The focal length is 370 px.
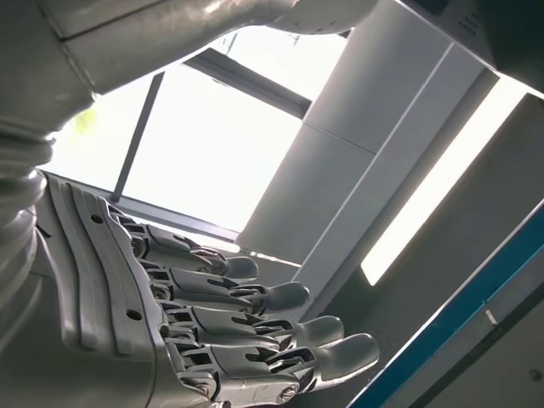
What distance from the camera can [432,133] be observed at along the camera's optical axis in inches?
88.09

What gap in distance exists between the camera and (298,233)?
248.3 cm

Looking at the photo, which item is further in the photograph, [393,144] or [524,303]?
[393,144]

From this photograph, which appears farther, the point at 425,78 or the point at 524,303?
the point at 425,78

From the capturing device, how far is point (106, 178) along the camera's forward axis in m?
2.257

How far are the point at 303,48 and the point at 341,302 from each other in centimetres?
174.3

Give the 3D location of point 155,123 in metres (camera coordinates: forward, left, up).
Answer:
(2.169, 0.669, 0.466)

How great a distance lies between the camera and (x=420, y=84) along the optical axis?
211.1cm

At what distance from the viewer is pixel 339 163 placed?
228.0 centimetres

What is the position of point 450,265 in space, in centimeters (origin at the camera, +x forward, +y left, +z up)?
(199.1, -100.7, -34.7)

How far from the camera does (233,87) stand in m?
2.125

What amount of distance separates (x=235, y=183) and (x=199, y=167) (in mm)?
248

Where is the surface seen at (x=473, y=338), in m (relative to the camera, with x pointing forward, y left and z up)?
(1.425, -0.821, -0.548)

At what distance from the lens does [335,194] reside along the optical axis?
237.8 centimetres

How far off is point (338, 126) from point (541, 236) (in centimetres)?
132.1

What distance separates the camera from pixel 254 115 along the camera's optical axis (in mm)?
2226

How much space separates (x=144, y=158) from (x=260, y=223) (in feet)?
2.665

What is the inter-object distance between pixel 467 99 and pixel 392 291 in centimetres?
127.7

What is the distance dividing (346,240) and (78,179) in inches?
68.03

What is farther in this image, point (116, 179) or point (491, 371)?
point (116, 179)

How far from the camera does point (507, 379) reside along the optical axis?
1479mm
